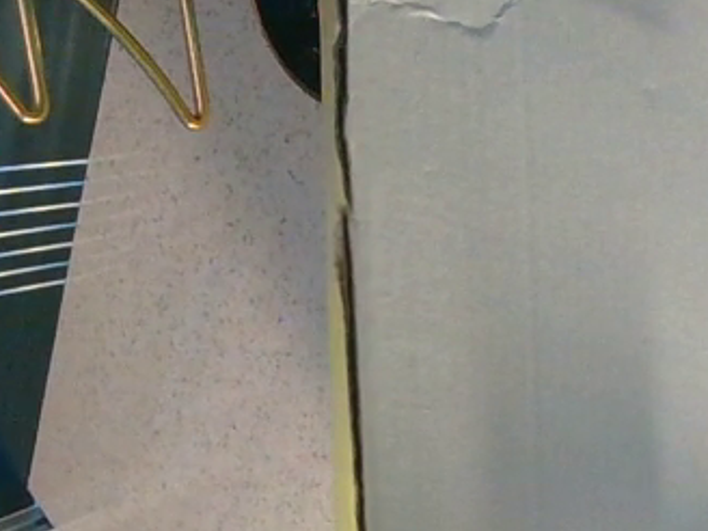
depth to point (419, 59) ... 11.4cm.
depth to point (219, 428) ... 55.2cm.
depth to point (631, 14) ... 15.7cm.
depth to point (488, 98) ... 12.7cm.
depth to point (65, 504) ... 74.5cm.
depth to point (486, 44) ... 12.6cm.
